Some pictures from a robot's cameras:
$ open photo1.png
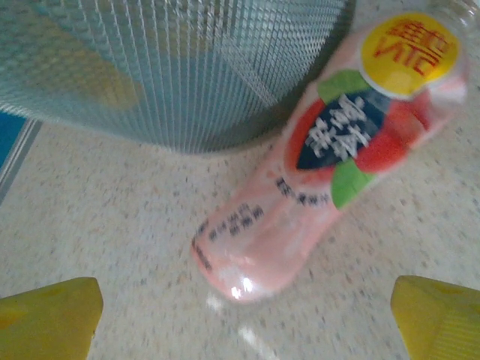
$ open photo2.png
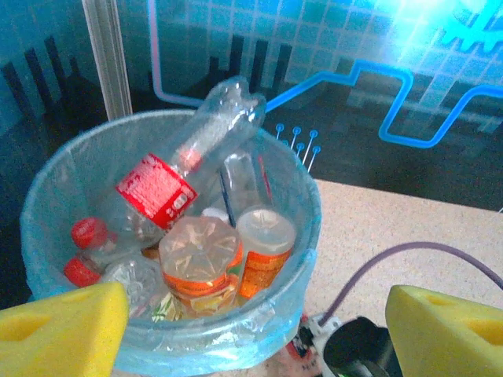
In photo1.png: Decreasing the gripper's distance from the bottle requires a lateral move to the right.
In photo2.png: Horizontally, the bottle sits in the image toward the left.
